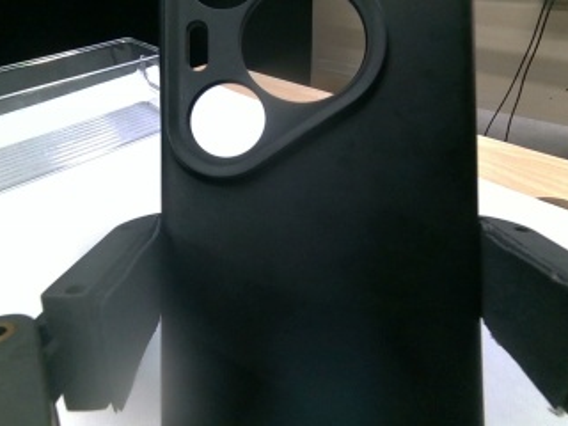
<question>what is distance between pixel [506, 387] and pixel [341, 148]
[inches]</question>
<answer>~5.7 in.</answer>
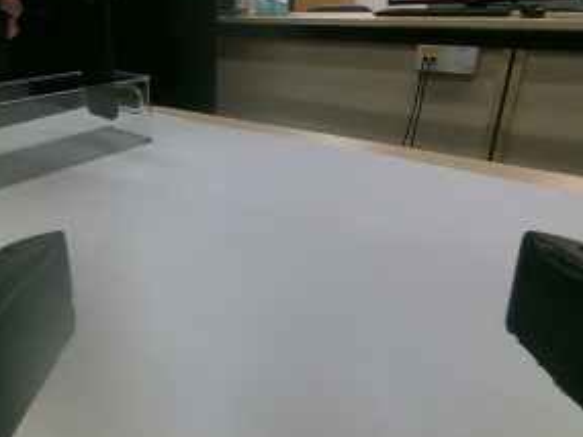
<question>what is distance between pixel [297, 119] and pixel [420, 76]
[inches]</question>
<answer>~18.9 in.</answer>
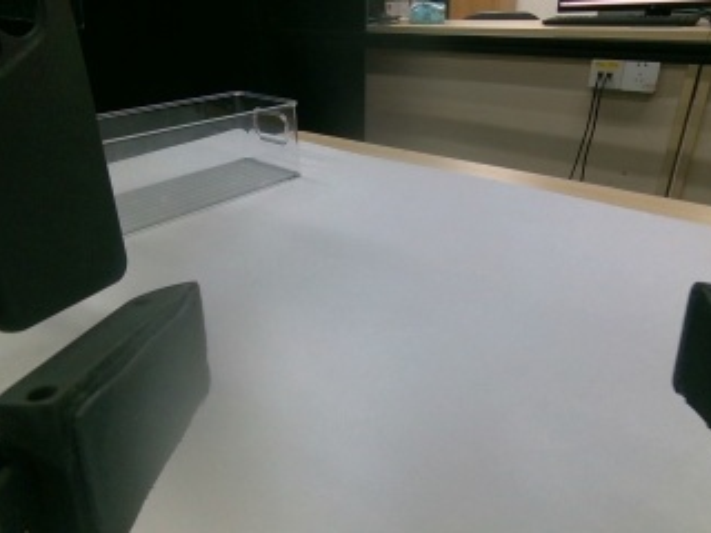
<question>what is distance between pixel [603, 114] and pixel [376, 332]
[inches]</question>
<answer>~53.9 in.</answer>
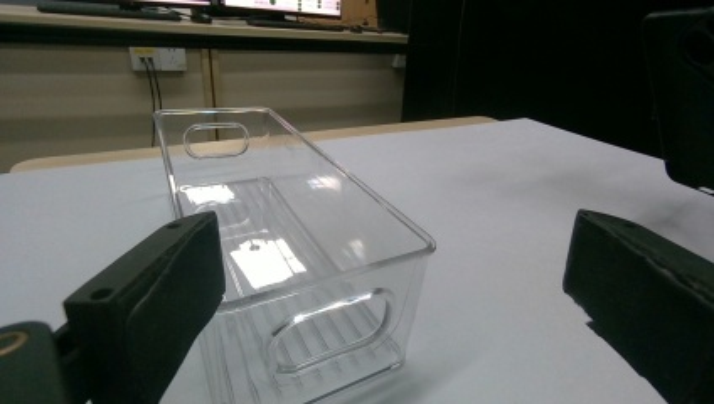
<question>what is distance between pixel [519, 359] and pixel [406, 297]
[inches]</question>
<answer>~3.5 in.</answer>
